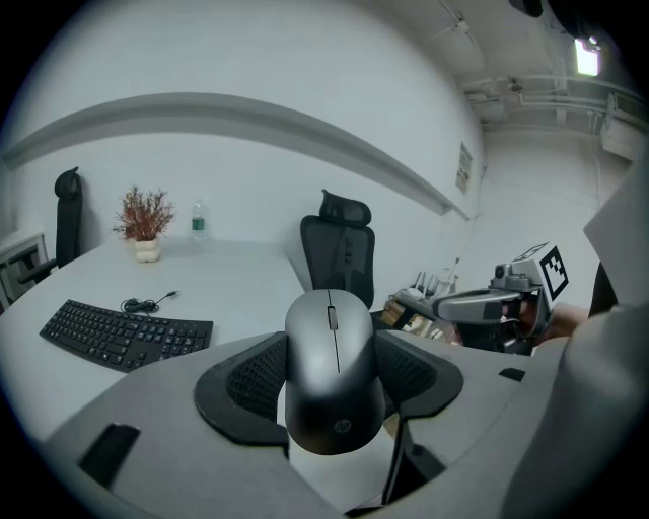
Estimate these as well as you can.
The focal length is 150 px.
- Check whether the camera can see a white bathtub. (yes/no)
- no
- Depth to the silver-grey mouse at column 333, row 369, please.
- I'd estimate 7.5 cm.
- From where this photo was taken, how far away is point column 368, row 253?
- It's roughly 90.5 cm from the lens.
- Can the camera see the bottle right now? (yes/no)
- yes
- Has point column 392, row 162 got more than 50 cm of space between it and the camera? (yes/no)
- yes
